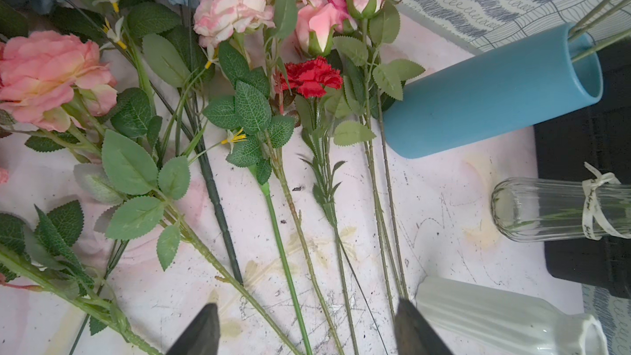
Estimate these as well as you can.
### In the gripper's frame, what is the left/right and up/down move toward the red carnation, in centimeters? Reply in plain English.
That's 0.5 centimeters to the right and 1.6 centimeters up.

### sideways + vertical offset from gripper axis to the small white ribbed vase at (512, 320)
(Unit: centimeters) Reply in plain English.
Needs 20.7 centimeters to the right and 19.0 centimeters down to point at the small white ribbed vase at (512, 320).

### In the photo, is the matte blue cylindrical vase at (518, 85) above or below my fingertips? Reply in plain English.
In the photo, the matte blue cylindrical vase at (518, 85) is above the fingertips.

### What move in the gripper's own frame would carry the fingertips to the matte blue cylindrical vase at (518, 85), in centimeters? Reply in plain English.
It's 19.4 centimeters to the right, 1.5 centimeters up and 20.7 centimeters forward.

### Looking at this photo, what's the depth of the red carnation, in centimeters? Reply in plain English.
The depth is 30.6 centimeters.

